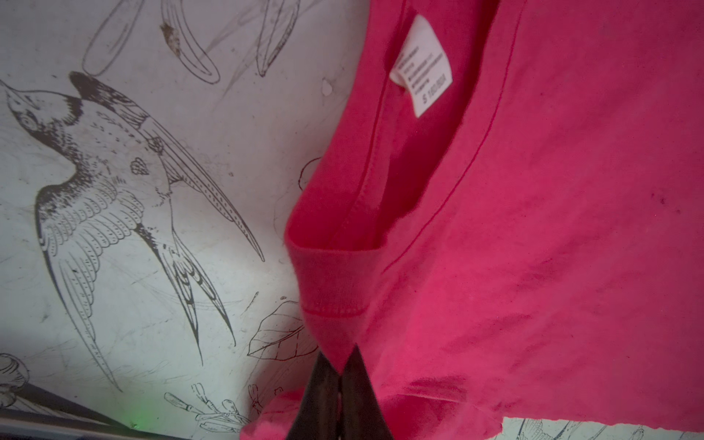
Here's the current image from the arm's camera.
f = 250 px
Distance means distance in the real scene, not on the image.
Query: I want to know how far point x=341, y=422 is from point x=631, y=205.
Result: roughly 20cm
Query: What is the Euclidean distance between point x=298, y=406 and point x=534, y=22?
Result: roughly 22cm
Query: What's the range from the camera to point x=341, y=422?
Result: The depth is 7cm.
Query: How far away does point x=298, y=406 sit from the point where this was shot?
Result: Roughly 15cm from the viewpoint.
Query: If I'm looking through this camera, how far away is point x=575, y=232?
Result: Around 15cm.
